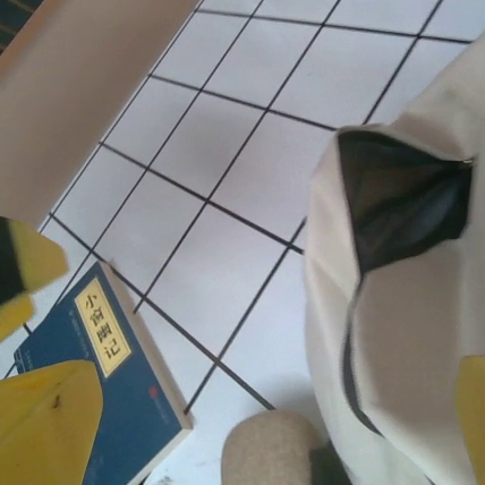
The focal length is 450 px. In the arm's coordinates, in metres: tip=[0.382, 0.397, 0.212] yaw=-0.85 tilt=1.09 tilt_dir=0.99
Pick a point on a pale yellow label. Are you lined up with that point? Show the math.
Pale yellow label: at (103, 329)
Where the gripper would land if it went straight down: (379, 424)
Gap right in the image: about -0.255 m
Gap up in the image: about 0.103 m
Image right, in the arm's axes = (cos(yaw), sin(yaw)) = (cos(-0.85), sin(-0.85)) = (0.660, -0.751)
Image up, in the arm's axes = (-sin(yaw), cos(yaw)) = (0.751, 0.660)
Move = gap right * image right + gap up * image up = -0.255 * (0.660, -0.751) + 0.103 * (0.751, 0.660) = (-0.091, 0.259) m
Target = tip + move = (0.382, 0.397) + (-0.091, 0.259) = (0.291, 0.656) m
Distance to move = sqrt((-0.091)^2 + 0.259^2) = 0.275 m
Lined up (within 0.02 m)? 0.275 >= 0.02, so no
